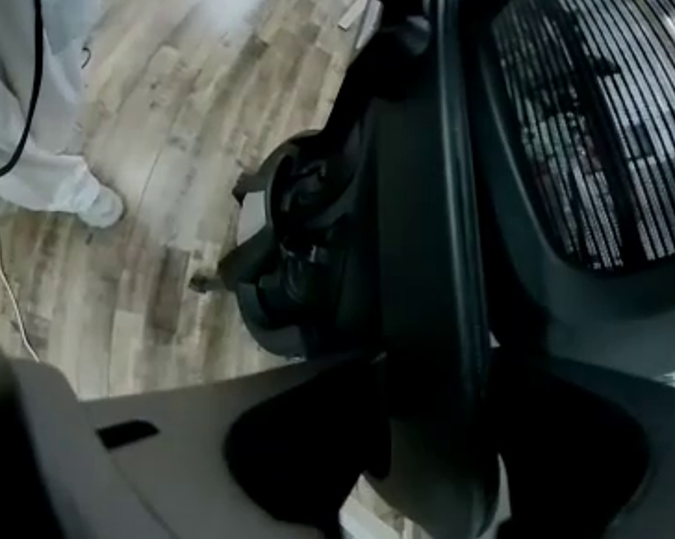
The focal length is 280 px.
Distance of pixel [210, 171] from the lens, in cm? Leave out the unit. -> 98.3
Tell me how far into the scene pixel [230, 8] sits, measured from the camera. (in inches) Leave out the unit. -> 38.6
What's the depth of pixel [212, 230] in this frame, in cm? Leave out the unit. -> 98.2
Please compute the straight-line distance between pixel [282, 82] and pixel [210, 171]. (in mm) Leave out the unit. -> 518
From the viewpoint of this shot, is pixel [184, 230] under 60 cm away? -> no
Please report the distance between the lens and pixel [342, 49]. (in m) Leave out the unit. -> 1.264
